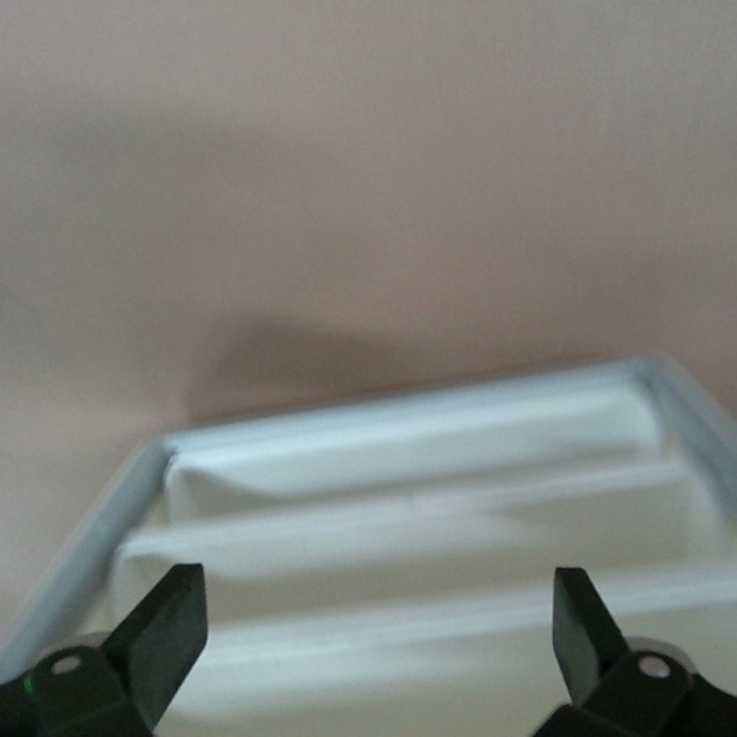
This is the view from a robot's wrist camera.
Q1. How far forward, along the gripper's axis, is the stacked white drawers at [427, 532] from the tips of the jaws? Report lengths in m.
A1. about 0.085 m

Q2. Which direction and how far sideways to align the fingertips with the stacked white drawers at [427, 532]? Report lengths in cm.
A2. right 1.5 cm

